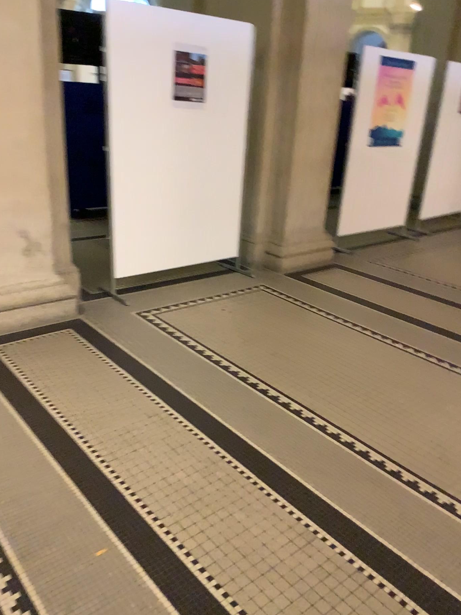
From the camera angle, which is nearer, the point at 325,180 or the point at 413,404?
the point at 413,404

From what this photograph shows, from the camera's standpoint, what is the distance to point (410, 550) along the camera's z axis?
1.85 metres

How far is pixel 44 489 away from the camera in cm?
202

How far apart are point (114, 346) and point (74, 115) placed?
1509 mm

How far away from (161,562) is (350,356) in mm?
1869

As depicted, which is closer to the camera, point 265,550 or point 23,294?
point 265,550

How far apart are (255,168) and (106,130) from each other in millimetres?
1483

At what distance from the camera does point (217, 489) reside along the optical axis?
2.08 metres

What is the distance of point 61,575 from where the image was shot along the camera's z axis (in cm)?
168

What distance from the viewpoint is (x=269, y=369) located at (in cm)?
304

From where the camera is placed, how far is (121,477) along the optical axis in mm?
2105

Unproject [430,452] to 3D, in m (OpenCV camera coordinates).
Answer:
(0.90, 0.65, 2.41)

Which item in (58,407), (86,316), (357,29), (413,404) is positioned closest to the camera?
(58,407)

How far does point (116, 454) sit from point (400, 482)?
118 centimetres

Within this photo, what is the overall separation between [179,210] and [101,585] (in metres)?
2.97

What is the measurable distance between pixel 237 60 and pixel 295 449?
3.05 metres

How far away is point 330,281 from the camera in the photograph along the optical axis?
4579 millimetres

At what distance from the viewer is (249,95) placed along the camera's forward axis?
172 inches

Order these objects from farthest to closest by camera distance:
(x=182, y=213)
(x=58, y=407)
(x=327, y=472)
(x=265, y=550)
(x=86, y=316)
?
(x=182, y=213) > (x=86, y=316) > (x=58, y=407) > (x=327, y=472) > (x=265, y=550)

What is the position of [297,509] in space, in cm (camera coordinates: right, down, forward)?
(25, 76, 201)

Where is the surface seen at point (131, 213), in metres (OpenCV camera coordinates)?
(-0.73, -0.69, 3.92)

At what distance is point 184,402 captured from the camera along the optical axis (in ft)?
8.70

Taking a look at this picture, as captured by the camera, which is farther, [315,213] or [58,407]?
[315,213]
